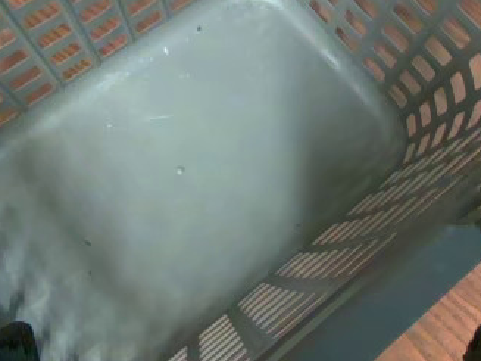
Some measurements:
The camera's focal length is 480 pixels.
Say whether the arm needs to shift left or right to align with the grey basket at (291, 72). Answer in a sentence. To bring the tool in line with the grey basket, nudge it right.
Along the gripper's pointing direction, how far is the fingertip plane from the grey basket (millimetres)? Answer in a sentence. Along the tool axis, the grey basket sits beyond the tool tip by 353 millimeters.
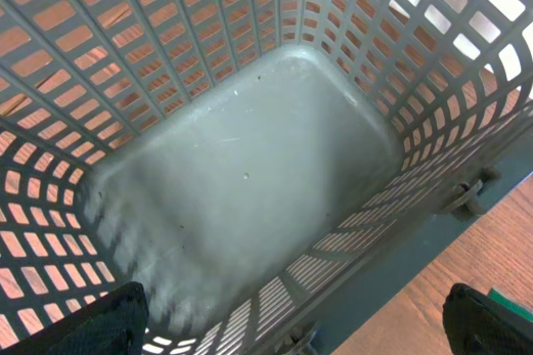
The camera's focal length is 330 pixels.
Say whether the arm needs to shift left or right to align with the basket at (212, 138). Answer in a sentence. To bring the tool in line with the basket, nudge it left.
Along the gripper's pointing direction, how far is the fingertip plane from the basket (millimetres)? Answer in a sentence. Along the tool axis, the basket sits beyond the tool tip by 324 millimeters.
